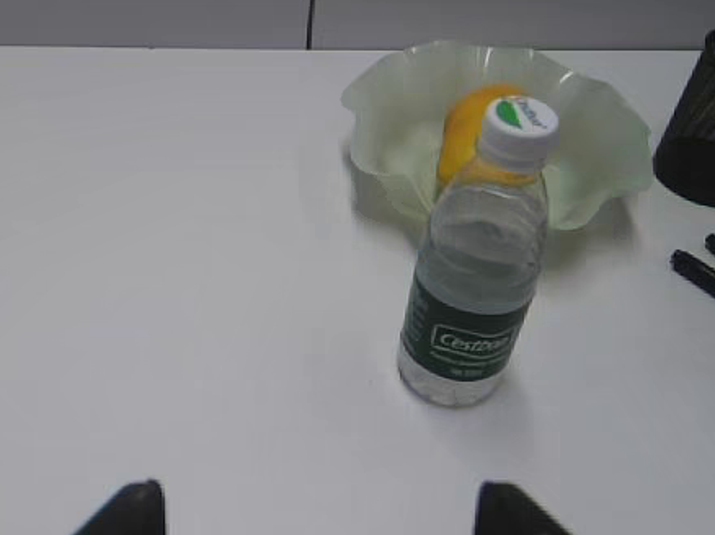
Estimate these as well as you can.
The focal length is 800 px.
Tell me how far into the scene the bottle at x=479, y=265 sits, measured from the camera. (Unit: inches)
14.5 inches.
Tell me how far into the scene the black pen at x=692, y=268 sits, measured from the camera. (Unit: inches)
20.6 inches.
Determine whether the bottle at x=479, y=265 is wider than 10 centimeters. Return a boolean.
False
